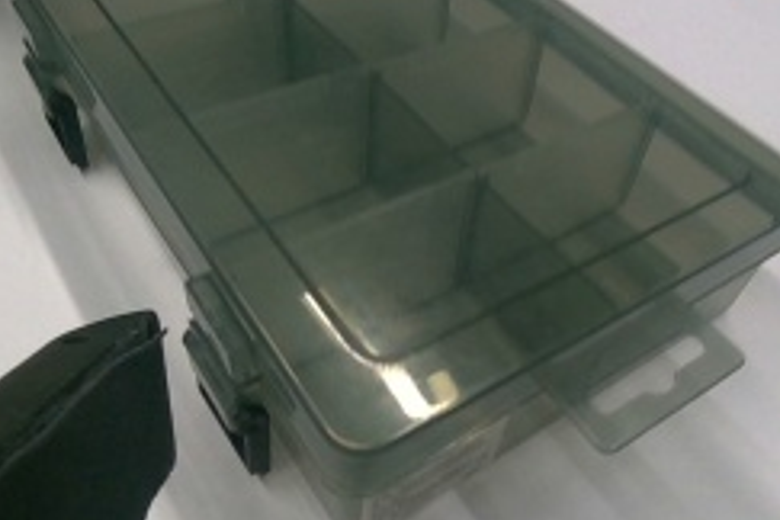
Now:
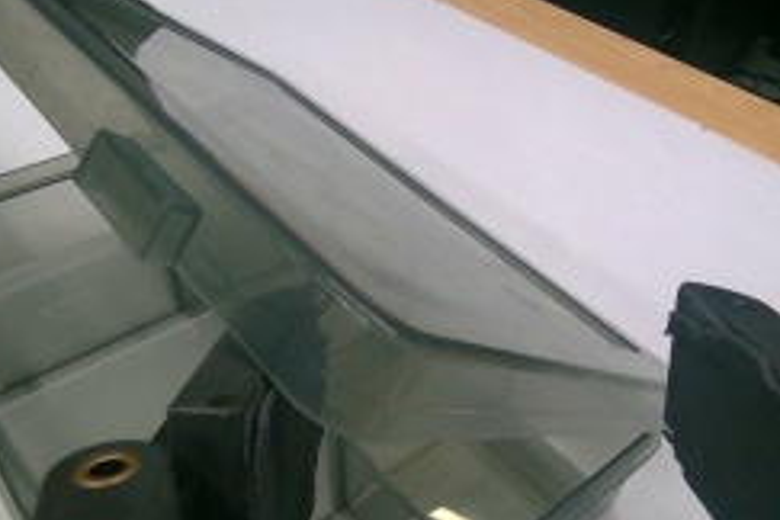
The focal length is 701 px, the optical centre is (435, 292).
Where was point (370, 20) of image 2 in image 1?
out of view
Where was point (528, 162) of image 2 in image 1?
[656, 11]
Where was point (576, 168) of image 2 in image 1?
[706, 22]
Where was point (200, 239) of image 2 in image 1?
moved
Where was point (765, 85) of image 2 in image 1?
out of view
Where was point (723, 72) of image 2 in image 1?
out of view
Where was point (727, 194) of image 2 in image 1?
out of view
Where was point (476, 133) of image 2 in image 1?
out of view
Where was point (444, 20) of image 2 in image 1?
out of view
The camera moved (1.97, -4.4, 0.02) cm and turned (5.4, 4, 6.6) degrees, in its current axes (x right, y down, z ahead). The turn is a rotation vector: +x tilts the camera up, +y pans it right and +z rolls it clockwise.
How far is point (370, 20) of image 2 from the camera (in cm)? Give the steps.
Match in image 1: out of view, so can't triangulate
Estimated depth ≈ 42.9 cm
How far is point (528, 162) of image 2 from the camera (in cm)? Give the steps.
Match in image 1: (656, 11)
Lens distortion: small
Corrected for the turn = (656, 11) rotated by (-5.4, -4, -6.6) degrees = (569, 70)
Parallax in y = 70 - 162 = -92 px
Pixels from centre = 70 - 292 = -222 px
Depth = (focal length × move down - pixels from centre × move ahead) / parallax = (701 × (-4.4) - (-222) × 0.02) / (-92) = (-3084.4 - (-4.44)) / (-92) = -3079.96 / (-92) = 33.5 cm
